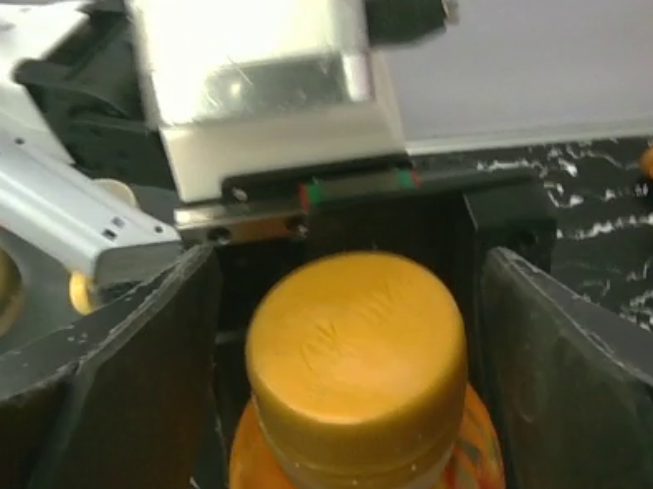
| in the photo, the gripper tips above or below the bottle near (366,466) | Above. |
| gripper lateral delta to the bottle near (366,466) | 0.4cm right. |
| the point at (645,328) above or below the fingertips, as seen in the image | Below. |
